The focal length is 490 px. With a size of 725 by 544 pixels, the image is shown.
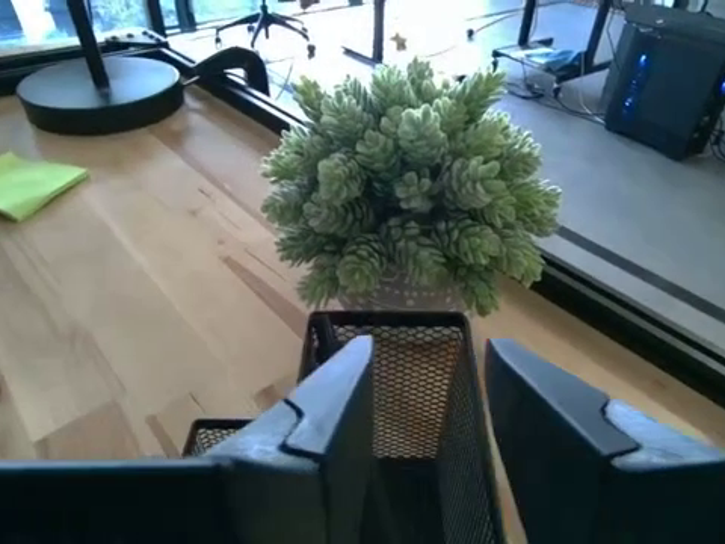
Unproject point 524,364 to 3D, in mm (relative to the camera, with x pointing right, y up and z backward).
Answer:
(29, -17, -87)

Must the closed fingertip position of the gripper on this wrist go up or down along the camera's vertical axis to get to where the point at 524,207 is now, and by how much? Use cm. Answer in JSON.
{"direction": "up", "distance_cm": 4.9}

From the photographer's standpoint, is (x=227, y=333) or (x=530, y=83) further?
(x=530, y=83)

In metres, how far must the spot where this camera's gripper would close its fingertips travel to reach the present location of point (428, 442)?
0.118

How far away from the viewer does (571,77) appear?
119.38 inches

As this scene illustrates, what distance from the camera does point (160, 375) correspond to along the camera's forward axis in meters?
0.271

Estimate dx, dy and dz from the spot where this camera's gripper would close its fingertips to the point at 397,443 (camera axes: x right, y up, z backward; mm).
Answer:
(-1, -57, -107)

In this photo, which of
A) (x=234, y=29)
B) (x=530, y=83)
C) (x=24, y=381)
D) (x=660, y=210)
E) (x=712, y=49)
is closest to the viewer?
(x=24, y=381)

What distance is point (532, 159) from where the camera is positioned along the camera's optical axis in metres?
0.222

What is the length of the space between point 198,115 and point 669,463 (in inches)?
21.97

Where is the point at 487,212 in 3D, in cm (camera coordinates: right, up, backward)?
(5.5, 2.6, -21.2)

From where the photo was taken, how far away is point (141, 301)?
1.035 feet

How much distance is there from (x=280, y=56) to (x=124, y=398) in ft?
11.416

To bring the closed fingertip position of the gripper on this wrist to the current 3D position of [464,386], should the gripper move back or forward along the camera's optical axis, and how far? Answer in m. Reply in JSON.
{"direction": "forward", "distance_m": 0.046}

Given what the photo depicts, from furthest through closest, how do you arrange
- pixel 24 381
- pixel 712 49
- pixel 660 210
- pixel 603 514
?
pixel 712 49
pixel 660 210
pixel 24 381
pixel 603 514

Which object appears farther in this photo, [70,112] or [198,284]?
[70,112]

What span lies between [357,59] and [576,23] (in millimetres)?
1687

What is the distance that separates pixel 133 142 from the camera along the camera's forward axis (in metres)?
0.480

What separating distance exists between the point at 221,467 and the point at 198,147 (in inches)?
18.99

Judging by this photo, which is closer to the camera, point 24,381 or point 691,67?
point 24,381

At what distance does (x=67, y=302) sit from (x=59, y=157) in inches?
8.20

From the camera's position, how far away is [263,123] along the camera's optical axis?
20.27 inches

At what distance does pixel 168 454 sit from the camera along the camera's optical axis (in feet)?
0.775

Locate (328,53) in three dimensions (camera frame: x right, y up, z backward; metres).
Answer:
(-0.233, 1.527, -3.437)

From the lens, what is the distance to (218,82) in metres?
0.573

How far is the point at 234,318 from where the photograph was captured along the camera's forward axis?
305 millimetres

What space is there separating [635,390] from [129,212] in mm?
374
